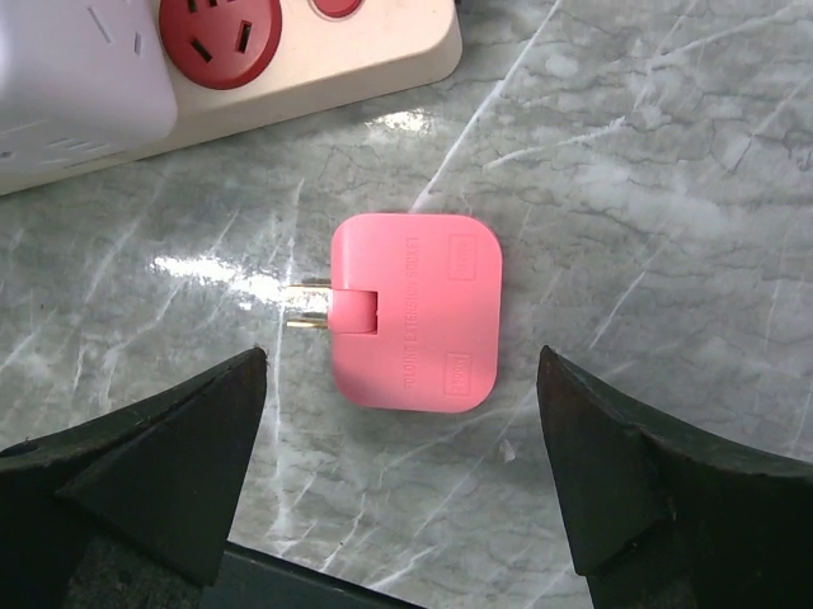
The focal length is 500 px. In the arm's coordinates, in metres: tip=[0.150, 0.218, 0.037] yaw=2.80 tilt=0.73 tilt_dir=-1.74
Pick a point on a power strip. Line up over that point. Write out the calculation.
Power strip: at (380, 51)
Where the gripper would land: (407, 351)
Error right in the picture ≈ -0.005 m
Error up in the picture ≈ 0.088 m
Picture right, in the arm's axes = (cos(yaw), sin(yaw)) = (cos(2.80), sin(2.80)) = (-0.942, 0.335)
Picture up, in the arm's axes = (-sin(yaw), cos(yaw)) = (-0.335, -0.942)
Move = error right * picture right + error up * picture up = -0.005 * (-0.942, 0.335) + 0.088 * (-0.335, -0.942) = (-0.025, -0.085) m
New position = tip + move = (0.150, 0.218) + (-0.025, -0.085) = (0.125, 0.133) m
Length of the move = sqrt((-0.025)^2 + (-0.085)^2) = 0.089 m
Lined up before moving (within 0.02 m)? 0.089 >= 0.02, so no
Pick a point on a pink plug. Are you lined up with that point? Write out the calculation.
Pink plug: at (413, 311)
Where the gripper would land: (407, 351)
Error right in the picture ≈ 0.002 m
Error up in the picture ≈ 0.013 m
Picture right, in the arm's axes = (cos(yaw), sin(yaw)) = (cos(2.80), sin(2.80)) = (-0.942, 0.335)
Picture up, in the arm's axes = (-sin(yaw), cos(yaw)) = (-0.335, -0.942)
Move = error right * picture right + error up * picture up = 0.002 * (-0.942, 0.335) + 0.013 * (-0.335, -0.942) = (-0.006, -0.012) m
New position = tip + move = (0.150, 0.218) + (-0.006, -0.012) = (0.144, 0.206) m
Length of the move = sqrt((-0.006)^2 + (-0.012)^2) = 0.013 m
Lined up (within 0.02 m)? 0.013 < 0.02, so yes
